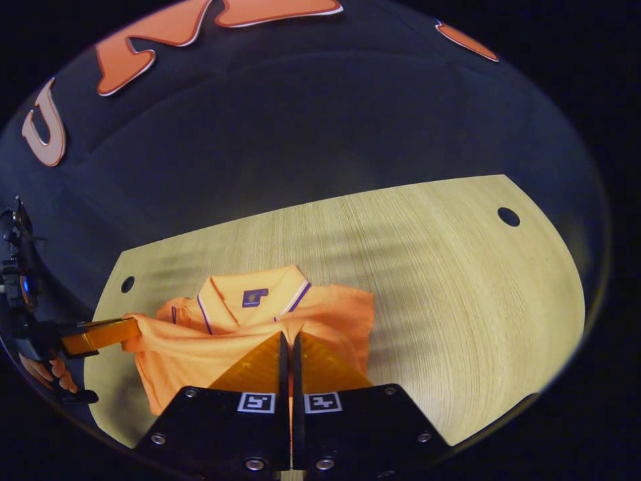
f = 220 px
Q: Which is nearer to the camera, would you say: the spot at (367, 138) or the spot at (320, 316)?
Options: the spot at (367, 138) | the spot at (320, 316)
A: the spot at (320, 316)
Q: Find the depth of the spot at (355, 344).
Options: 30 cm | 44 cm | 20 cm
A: 20 cm
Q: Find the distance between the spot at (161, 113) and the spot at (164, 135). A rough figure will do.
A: 4 cm
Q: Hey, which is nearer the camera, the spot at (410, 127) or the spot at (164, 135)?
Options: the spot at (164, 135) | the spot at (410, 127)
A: the spot at (164, 135)
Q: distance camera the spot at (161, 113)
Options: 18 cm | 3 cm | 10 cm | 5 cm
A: 18 cm
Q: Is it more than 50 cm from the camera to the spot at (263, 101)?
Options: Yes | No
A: No
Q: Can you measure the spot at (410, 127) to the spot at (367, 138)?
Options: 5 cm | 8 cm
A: 8 cm
